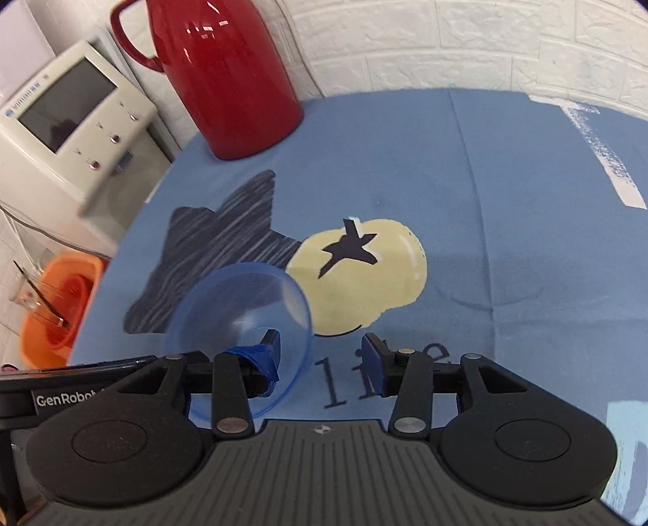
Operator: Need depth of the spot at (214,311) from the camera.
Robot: 199 millimetres
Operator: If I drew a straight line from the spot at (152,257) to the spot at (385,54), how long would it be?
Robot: 387 millimetres
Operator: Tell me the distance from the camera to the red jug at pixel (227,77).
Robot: 289 millimetres
